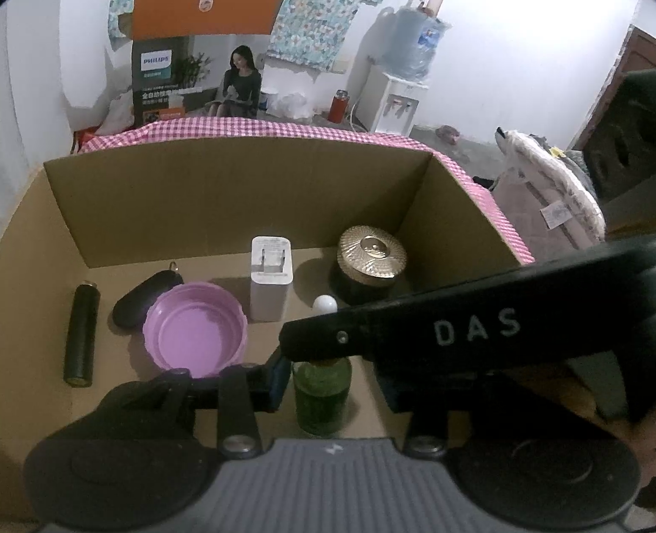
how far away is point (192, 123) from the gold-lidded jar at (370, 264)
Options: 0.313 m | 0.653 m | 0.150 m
0.313 m
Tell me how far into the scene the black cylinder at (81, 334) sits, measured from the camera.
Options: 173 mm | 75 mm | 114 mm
173 mm
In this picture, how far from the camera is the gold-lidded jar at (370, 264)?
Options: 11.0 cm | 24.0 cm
24.0 cm
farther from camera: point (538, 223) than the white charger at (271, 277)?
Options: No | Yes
Yes
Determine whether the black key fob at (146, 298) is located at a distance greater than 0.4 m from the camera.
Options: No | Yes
No
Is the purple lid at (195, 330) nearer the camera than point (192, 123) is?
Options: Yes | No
Yes
